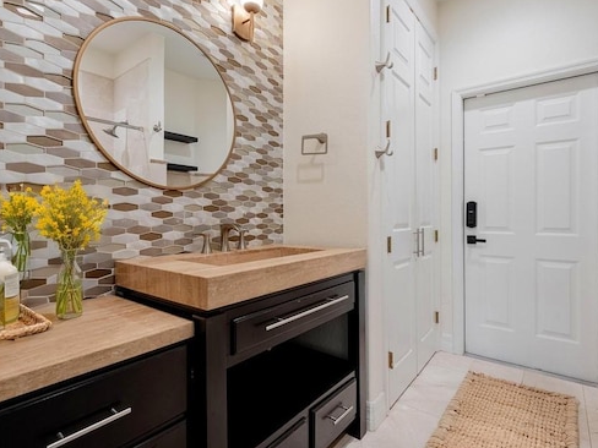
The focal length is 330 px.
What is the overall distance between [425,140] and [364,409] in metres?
1.83

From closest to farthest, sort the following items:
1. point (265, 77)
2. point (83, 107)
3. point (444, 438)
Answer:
point (83, 107), point (444, 438), point (265, 77)

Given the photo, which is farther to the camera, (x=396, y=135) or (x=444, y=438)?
(x=396, y=135)

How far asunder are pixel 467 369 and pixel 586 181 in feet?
4.99

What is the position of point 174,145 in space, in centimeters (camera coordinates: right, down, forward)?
(-57, -37, 154)

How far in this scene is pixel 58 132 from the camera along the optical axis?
3.84 ft

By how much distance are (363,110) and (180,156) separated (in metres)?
0.94

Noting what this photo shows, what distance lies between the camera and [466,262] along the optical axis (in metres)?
2.64

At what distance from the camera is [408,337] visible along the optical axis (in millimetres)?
2148

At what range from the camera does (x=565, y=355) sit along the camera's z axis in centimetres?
226

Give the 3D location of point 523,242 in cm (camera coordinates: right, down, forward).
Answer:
(164, 14, 238)

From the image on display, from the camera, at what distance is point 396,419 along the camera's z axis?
186cm

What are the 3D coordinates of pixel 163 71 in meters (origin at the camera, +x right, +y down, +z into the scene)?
(-0.61, -0.69, 1.49)

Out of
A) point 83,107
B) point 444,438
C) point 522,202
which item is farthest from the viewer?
point 522,202

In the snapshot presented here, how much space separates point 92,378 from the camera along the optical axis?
0.76 metres

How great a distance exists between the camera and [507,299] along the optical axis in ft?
8.10

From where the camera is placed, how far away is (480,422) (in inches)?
70.5

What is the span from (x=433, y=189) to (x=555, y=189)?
31.4 inches

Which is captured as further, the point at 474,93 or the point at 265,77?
the point at 474,93

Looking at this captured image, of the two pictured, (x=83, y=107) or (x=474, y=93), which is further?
(x=474, y=93)

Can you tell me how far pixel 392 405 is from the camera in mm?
1963

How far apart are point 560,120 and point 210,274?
2.55 meters

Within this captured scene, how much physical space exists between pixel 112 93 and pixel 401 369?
6.85 feet
